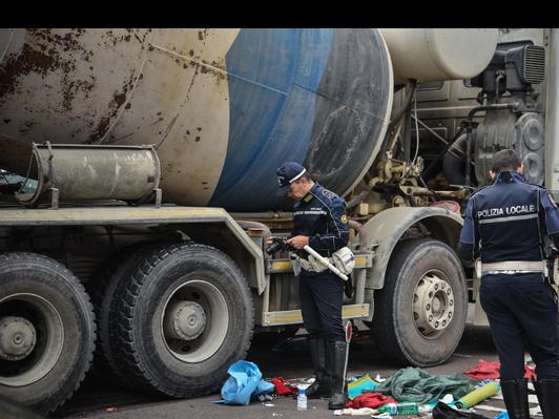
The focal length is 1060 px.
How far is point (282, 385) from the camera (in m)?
8.078
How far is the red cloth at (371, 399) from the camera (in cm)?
763.7
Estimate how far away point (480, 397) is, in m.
7.754
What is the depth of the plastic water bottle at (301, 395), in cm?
748.8
